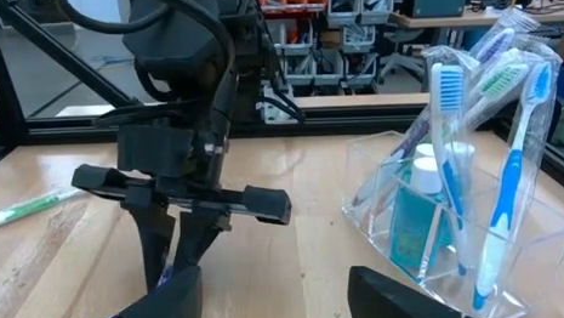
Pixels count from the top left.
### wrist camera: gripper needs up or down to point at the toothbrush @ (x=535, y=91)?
up

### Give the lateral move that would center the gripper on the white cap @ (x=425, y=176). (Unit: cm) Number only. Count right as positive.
+13.1

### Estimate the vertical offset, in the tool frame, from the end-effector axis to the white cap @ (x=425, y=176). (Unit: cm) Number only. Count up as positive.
-2.1

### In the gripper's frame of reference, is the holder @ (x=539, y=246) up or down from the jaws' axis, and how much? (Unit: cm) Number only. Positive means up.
-7.5

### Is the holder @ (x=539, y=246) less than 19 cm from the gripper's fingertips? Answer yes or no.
No.

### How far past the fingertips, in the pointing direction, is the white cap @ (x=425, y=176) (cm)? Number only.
19.0

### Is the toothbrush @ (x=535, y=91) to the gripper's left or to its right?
right

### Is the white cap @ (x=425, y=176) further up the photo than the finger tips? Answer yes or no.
Yes.

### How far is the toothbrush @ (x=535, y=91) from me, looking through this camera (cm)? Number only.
24.1

